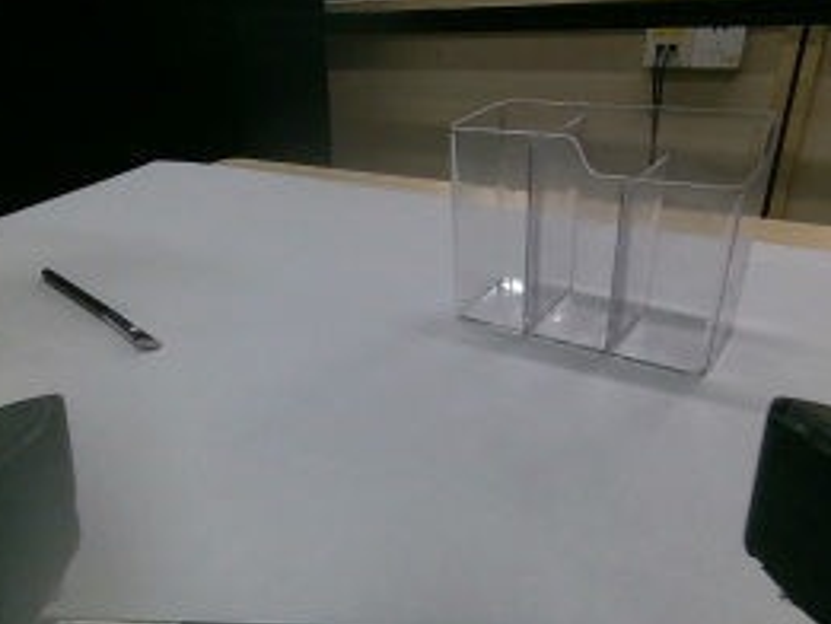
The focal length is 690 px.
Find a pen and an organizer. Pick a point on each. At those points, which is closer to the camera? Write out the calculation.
Pen: at (68, 288), depth ≈ 44.1 cm
Organizer: at (606, 192), depth ≈ 28.8 cm
Depths: 28.8 < 44.1
Closer to the camera: organizer
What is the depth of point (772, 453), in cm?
8.7
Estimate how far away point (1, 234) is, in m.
0.574
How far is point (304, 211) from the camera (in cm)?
54.6
